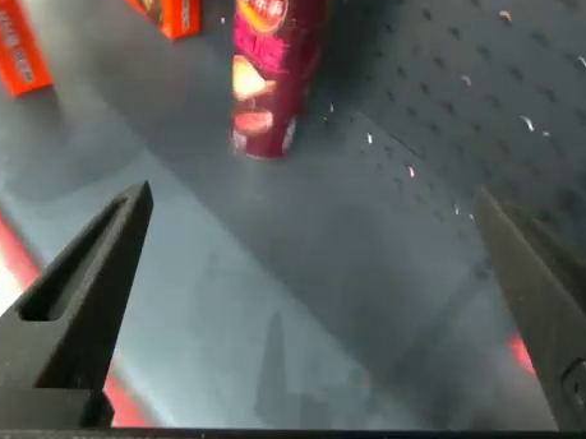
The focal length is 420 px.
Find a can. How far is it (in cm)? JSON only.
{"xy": [280, 17], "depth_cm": 28.8}
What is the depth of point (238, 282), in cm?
34.5
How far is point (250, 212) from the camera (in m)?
0.385
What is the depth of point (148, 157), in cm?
39.9
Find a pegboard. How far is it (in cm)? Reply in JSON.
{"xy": [521, 77], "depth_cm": 28.6}
